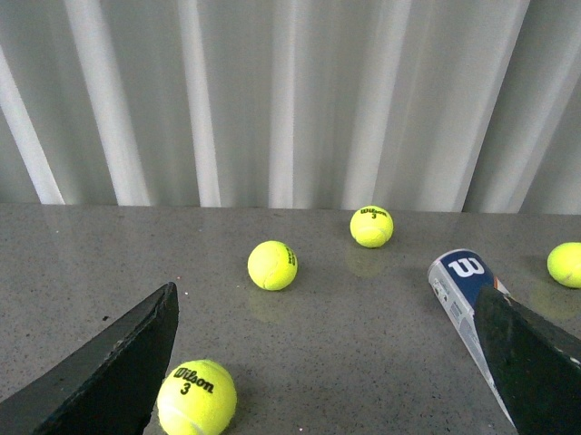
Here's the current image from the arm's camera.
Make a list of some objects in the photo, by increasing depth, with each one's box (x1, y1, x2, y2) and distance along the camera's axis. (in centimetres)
- yellow tennis ball: [157, 360, 237, 435]; 29.8 cm
- tennis ball can: [428, 248, 512, 423]; 42.0 cm
- yellow tennis ball: [248, 240, 298, 291]; 47.1 cm
- yellow tennis ball: [547, 242, 581, 289]; 52.7 cm
- yellow tennis ball: [350, 206, 394, 248]; 57.1 cm

